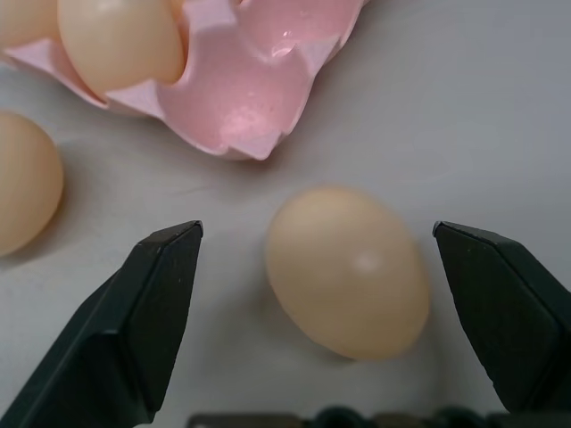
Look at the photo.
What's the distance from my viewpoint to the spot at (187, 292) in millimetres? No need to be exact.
Somewhere near 87 mm.

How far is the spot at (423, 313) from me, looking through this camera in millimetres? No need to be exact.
83 mm from the camera.

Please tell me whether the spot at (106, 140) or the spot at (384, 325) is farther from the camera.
It's the spot at (106, 140).

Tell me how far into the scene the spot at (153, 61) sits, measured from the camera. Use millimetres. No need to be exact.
110 mm from the camera.

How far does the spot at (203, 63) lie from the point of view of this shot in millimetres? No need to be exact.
I'd say 119 mm.

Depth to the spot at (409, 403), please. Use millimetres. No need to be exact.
Around 89 mm.

